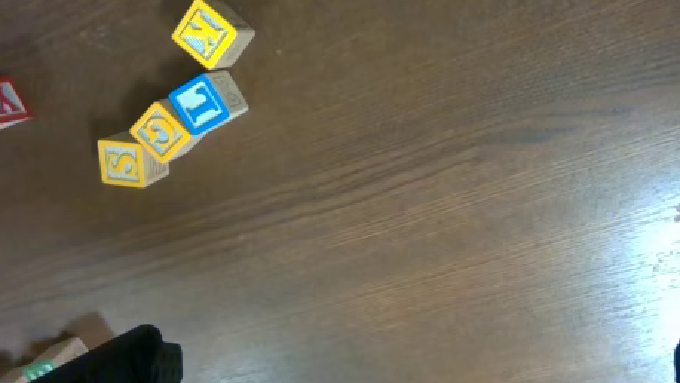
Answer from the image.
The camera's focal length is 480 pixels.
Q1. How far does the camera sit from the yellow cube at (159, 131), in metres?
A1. 0.307 metres

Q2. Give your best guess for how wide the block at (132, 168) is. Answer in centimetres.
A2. 3.6 centimetres

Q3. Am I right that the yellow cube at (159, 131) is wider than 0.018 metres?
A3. yep

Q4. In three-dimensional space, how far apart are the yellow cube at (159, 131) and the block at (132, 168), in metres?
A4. 0.035 metres

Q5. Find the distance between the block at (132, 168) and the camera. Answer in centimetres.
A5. 31.7 centimetres

